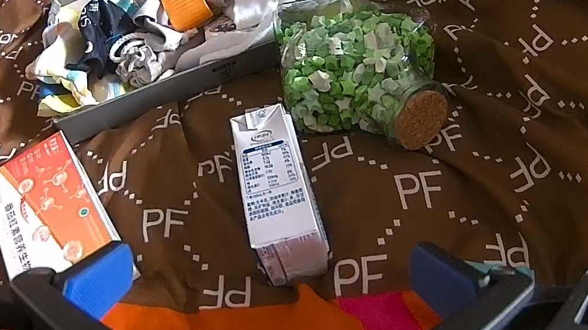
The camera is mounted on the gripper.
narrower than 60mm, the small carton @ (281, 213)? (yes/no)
Yes

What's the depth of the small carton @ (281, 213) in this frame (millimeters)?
247mm

